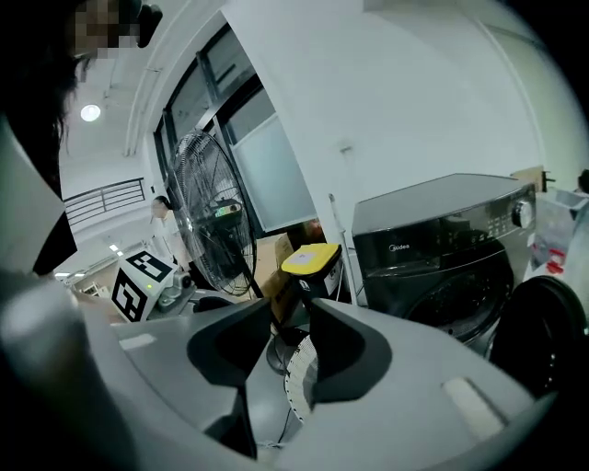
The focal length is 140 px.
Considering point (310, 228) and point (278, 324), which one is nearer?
point (278, 324)

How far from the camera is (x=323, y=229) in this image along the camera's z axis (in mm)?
1127

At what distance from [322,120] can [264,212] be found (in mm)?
1228

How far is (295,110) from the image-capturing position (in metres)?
0.881

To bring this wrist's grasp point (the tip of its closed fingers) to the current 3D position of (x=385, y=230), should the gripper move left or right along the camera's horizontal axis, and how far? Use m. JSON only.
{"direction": "right", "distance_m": 0.217}

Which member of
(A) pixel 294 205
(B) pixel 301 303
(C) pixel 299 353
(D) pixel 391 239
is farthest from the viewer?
(A) pixel 294 205

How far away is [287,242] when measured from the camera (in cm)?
144.4

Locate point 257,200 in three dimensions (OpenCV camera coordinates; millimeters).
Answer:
(-456, -415, 1748)

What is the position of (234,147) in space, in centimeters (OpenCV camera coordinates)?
(-77.7, -112.9, 161.6)

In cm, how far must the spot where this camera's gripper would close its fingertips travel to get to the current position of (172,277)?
15.9

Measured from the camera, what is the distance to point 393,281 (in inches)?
12.08

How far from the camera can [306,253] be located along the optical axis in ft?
3.527

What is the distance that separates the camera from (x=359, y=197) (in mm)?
938

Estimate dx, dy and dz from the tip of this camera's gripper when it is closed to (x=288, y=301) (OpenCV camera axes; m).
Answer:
(-0.030, 0.597, 1.121)

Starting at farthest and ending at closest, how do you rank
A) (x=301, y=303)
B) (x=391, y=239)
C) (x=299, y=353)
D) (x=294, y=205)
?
(x=294, y=205) → (x=301, y=303) → (x=299, y=353) → (x=391, y=239)

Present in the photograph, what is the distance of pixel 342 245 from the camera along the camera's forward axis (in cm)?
60.2

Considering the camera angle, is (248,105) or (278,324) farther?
(248,105)

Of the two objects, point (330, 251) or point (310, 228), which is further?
point (310, 228)

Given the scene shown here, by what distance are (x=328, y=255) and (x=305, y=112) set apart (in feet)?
3.574

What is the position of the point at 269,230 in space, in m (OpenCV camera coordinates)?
(-0.310, -0.022, 1.833)

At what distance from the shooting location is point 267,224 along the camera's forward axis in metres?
1.819

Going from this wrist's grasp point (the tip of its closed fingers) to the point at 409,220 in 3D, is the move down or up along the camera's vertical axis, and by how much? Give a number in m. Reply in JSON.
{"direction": "up", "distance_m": 0.079}

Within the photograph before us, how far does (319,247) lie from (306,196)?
0.627 meters

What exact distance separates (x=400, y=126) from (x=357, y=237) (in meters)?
0.944

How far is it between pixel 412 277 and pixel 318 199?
882 mm

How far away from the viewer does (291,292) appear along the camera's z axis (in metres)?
1.289

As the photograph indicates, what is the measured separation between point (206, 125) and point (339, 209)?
2195mm
